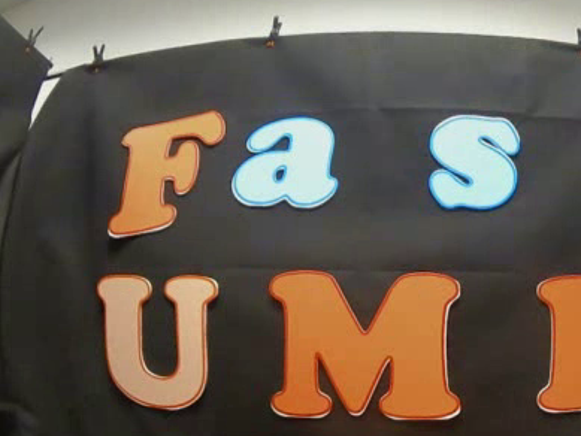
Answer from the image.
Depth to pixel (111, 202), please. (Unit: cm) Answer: 118.6 cm
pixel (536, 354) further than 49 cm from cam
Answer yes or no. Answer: yes
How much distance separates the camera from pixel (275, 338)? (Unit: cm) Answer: 95.9 cm
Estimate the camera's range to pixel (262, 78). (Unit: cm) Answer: 121.6 cm
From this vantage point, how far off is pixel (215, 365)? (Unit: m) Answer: 0.976 m
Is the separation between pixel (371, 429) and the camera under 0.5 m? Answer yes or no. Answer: no
